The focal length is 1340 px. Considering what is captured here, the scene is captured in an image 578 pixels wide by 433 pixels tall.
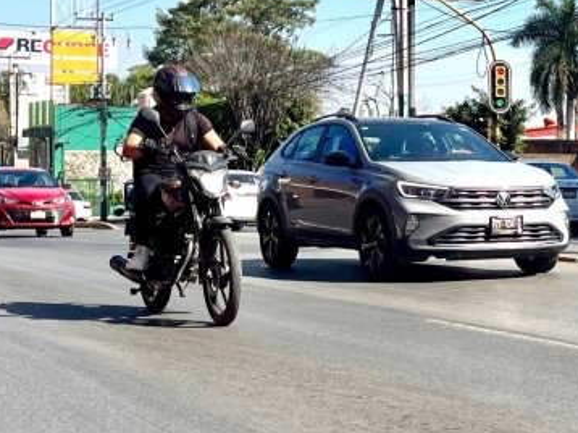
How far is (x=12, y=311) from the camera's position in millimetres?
10595

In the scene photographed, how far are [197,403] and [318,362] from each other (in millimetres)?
1523

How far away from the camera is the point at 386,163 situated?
13.7 m

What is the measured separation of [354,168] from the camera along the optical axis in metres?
14.0

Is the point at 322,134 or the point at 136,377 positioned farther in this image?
the point at 322,134

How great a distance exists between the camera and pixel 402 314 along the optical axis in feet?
34.6

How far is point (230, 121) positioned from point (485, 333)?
52391 millimetres

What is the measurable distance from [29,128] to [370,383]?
67492 mm

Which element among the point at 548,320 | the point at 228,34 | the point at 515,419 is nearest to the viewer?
the point at 515,419

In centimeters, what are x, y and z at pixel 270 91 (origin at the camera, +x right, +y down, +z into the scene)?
(-85, -574, 6155)

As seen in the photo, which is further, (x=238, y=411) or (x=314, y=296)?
(x=314, y=296)

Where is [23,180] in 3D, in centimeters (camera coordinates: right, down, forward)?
(-606, -82, 3028)

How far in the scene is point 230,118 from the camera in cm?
6149

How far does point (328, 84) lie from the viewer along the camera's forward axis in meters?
61.8

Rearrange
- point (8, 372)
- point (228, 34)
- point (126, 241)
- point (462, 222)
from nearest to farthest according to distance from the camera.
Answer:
point (8, 372)
point (462, 222)
point (126, 241)
point (228, 34)

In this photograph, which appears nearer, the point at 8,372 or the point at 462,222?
the point at 8,372

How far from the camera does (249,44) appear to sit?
2500 inches

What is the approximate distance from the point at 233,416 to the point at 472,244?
7.10 metres

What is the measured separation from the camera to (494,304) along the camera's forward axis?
1138 cm

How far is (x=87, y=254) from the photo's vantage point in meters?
19.0

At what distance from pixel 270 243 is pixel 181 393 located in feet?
28.7

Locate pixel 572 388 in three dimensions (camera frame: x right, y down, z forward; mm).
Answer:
(1471, 894, 7183)

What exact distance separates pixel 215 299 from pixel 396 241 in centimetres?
384
